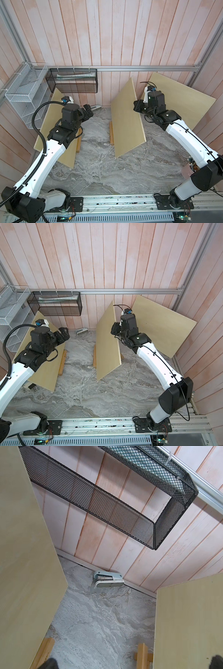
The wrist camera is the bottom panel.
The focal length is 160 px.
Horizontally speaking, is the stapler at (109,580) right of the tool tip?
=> nope
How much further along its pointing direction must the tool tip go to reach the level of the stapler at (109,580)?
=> 15.3 inches
